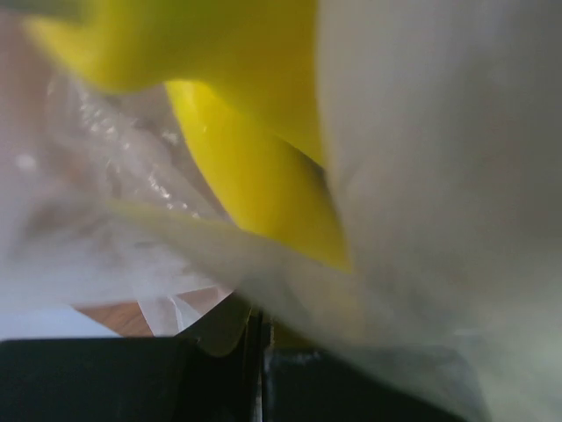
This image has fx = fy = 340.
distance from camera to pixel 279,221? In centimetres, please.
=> 12.6 centimetres
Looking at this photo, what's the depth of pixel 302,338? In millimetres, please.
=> 78 millimetres
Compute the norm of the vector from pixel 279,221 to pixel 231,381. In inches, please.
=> 3.0 inches
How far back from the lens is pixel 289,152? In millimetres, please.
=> 122 millimetres
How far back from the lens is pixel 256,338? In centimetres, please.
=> 8.1 centimetres
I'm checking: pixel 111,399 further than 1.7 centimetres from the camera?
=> yes
